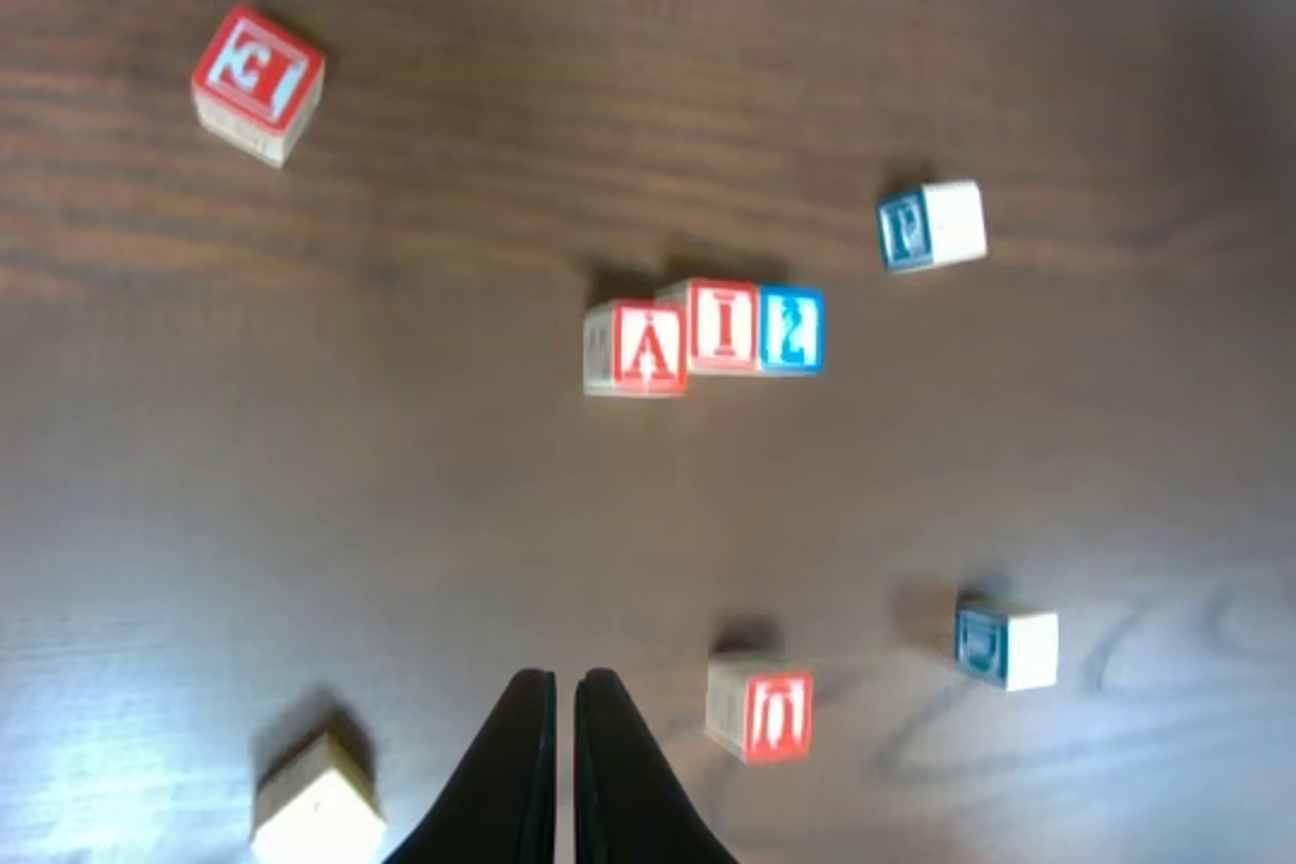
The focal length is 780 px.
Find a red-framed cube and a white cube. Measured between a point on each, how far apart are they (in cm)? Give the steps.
Red-framed cube: pixel (637, 327), depth ≈ 28.1 cm
White cube: pixel (930, 217), depth ≈ 32.7 cm
Difference across the image ≈ 13.9 cm
Depth difference = 32.7 - 28.1 = 4.6 cm
Straight-line distance = √(difference across the image² + depth difference²) = √(13.9² + 4.6²) = 14.6 cm
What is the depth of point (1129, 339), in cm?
41.1
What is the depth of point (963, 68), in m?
0.371
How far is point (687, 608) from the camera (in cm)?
32.2
